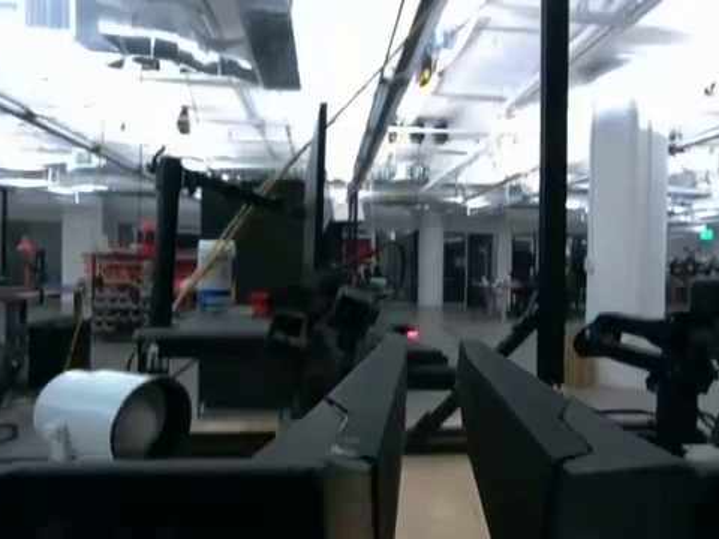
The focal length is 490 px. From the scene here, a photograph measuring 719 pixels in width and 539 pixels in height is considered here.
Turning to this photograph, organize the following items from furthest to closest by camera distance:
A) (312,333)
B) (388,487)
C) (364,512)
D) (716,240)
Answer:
(716,240) > (312,333) > (388,487) > (364,512)

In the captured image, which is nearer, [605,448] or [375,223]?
[605,448]

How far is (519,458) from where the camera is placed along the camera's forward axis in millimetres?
67

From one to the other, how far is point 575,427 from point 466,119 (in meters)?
4.891

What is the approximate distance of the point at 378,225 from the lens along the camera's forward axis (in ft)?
15.921

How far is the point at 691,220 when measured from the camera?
439.5cm

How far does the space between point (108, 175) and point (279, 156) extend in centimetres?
163.9

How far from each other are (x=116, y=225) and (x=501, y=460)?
5.258 metres

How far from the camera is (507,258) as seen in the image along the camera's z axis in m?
4.667

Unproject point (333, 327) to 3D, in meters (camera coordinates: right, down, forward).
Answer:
(-0.032, 0.071, 0.604)

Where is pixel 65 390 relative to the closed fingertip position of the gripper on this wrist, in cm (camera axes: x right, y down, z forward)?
(-37.9, 12.9, 50.5)

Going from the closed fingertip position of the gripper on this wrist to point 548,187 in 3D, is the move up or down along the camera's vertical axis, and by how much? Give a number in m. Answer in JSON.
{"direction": "up", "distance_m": 0.147}

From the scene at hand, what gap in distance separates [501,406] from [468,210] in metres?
4.824

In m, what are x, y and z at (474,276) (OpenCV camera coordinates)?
(1.132, 0.066, 4.730)

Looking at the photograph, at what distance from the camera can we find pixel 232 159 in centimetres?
493.2

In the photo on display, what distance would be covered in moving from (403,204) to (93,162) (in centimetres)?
302.2

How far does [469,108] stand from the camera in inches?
181.76

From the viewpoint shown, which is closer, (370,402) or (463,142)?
(370,402)

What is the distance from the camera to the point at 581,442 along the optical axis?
0.060m

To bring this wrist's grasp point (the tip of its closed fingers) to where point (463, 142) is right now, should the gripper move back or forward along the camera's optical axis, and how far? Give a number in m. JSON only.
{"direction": "forward", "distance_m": 4.547}

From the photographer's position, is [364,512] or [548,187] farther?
[548,187]

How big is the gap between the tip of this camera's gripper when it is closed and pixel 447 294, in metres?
4.730

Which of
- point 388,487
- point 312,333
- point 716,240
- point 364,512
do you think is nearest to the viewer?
point 364,512

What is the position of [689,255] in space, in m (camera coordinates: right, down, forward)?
(3.115, -0.136, 4.371)

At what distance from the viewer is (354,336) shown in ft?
1.973

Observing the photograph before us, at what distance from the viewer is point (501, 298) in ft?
15.266

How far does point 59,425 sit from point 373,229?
14.139 ft
